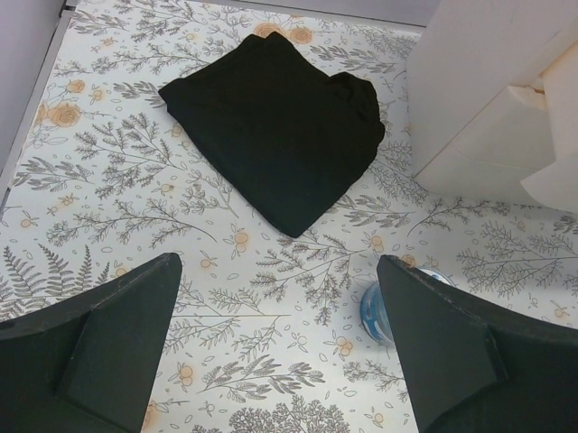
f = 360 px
- lateral correction for the black cloth at (292, 133): right
- the black cloth at (292, 133) camera depth: 37.6 cm
